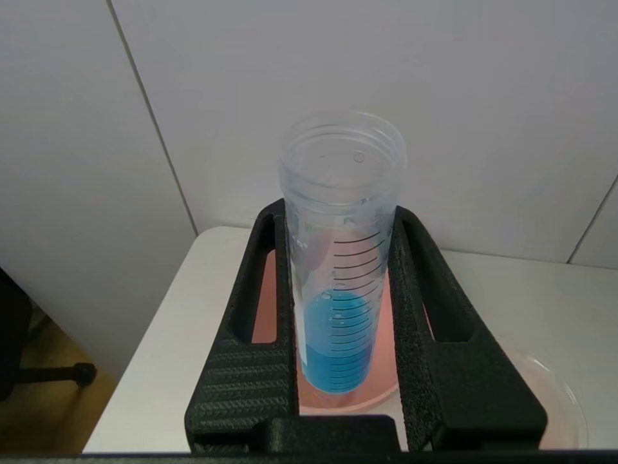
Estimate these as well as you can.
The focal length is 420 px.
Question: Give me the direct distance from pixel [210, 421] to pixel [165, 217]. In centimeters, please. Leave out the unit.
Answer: 45.5

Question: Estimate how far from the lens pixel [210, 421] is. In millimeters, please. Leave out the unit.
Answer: 67

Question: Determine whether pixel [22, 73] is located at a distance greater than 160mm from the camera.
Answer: Yes.

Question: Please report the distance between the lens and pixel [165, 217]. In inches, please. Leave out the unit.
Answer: 19.4

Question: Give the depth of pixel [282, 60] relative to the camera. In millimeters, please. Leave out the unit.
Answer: 317

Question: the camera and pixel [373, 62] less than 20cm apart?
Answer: No.

